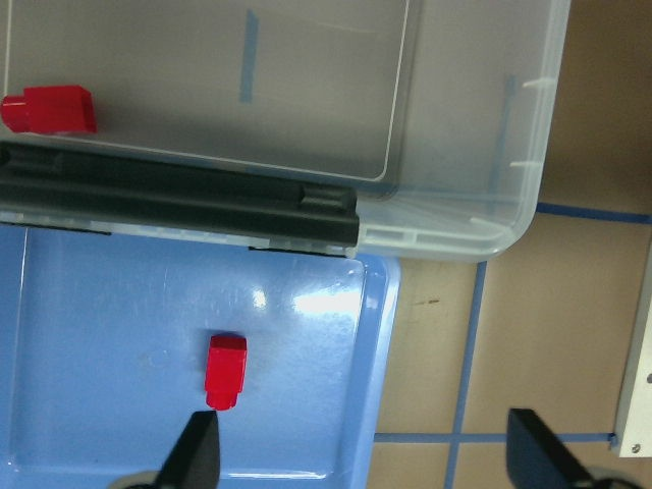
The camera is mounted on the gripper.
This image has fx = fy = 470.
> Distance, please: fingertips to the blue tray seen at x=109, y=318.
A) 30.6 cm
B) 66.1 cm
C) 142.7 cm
A
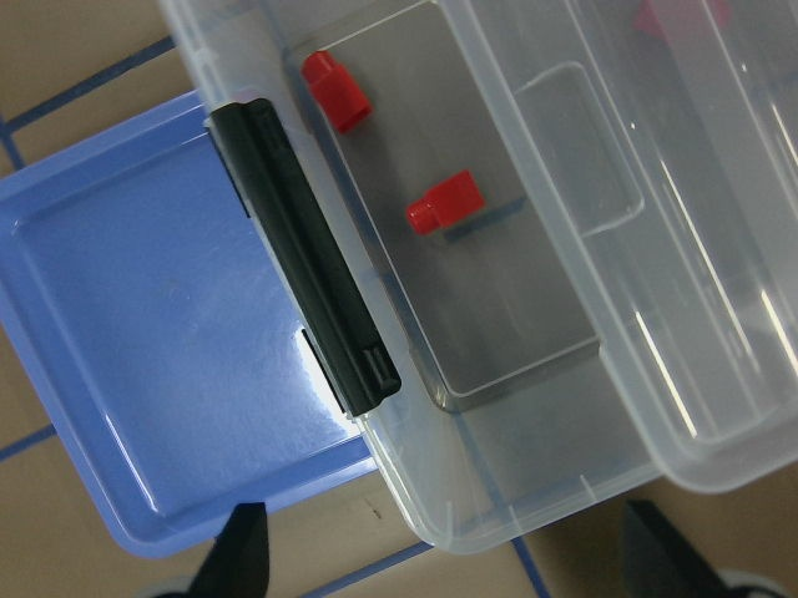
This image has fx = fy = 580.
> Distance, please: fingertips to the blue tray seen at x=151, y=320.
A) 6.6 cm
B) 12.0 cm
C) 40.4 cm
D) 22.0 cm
C
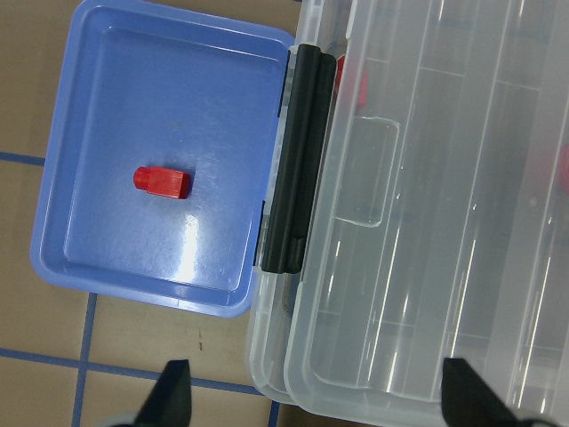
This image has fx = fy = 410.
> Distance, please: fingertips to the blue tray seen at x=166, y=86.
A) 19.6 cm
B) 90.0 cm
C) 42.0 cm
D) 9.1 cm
C
